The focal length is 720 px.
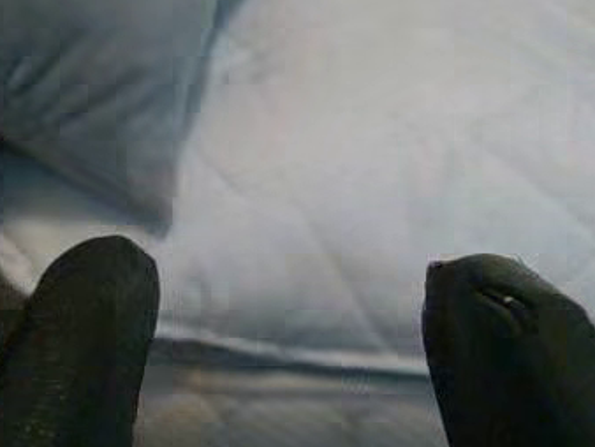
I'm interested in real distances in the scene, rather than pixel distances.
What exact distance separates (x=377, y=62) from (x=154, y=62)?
0.19 meters

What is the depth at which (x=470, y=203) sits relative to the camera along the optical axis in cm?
41.9

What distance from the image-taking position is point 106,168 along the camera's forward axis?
0.36 metres

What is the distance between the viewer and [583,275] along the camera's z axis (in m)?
0.41

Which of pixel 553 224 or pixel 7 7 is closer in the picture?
pixel 7 7

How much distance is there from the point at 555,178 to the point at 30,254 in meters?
0.30

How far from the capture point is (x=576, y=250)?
41.3 cm

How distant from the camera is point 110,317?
7.7 cm

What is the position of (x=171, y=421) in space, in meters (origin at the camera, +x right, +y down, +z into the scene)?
(-0.075, 0.118, 0.420)

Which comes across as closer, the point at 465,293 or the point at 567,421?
the point at 567,421

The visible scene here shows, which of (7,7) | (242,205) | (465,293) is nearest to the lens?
(465,293)

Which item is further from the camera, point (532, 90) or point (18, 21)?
point (532, 90)

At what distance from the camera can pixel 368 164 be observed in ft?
1.40

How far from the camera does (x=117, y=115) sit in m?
0.35

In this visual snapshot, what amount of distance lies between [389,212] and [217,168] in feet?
0.33

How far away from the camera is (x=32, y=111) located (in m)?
0.33

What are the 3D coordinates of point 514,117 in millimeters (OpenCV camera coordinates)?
(134, -65, 460)

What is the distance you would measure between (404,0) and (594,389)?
522 mm

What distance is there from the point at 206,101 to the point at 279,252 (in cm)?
11.6

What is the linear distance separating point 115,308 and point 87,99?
276 mm

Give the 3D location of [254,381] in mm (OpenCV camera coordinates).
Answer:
(-25, 91, 408)

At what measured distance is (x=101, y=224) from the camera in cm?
37.1

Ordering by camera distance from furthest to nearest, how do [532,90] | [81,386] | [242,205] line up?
[532,90]
[242,205]
[81,386]
